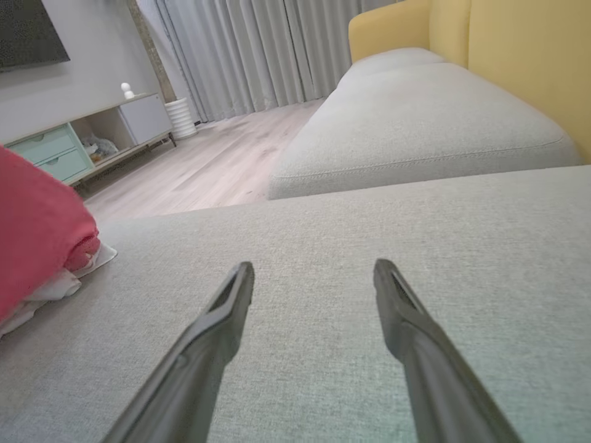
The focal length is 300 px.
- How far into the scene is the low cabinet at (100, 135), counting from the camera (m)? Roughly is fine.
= 2.59
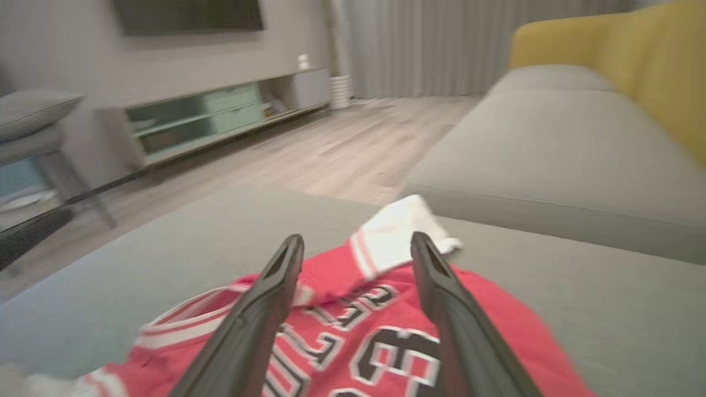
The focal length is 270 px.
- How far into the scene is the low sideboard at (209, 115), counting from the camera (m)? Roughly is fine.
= 1.96
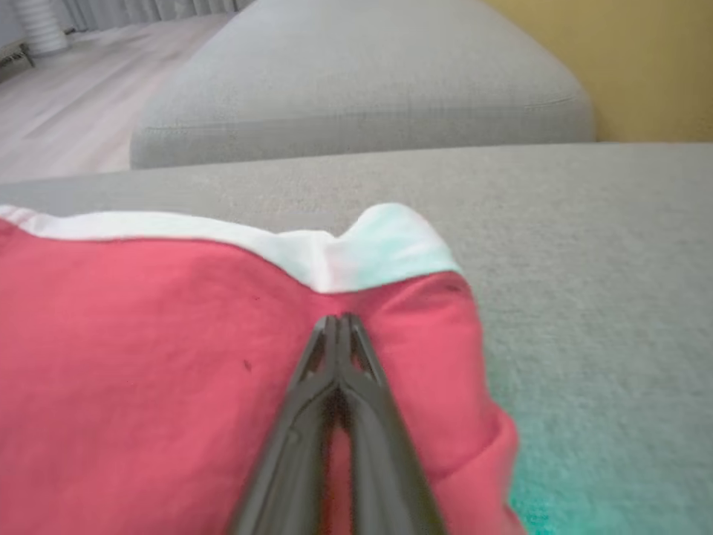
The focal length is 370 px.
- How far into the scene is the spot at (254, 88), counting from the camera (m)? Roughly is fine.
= 0.42
